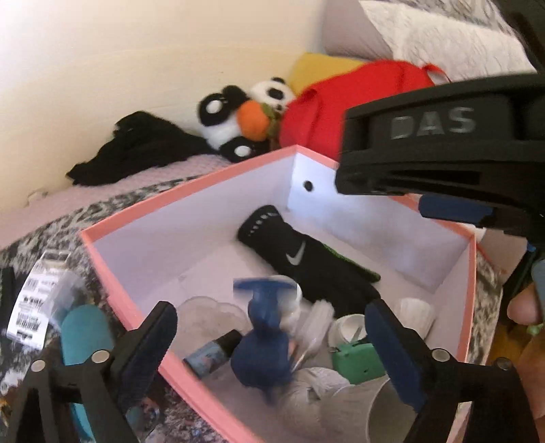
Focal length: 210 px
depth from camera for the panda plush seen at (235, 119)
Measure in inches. 22 in.
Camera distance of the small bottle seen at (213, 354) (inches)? About 8 in from the camera.
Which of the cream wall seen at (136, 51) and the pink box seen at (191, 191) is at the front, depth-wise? That would be the pink box.
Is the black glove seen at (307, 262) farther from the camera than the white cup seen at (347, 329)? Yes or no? yes
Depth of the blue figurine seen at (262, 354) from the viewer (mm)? Approximately 178 mm.
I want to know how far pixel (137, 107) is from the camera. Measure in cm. The depth is 50 cm.
